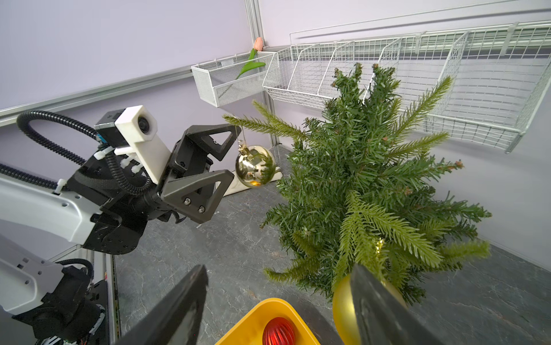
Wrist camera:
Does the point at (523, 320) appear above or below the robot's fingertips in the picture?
below

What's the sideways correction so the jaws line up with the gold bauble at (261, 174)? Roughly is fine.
2 centimeters left

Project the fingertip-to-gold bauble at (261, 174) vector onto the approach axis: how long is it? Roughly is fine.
13 centimeters

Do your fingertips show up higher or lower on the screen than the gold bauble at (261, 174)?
lower

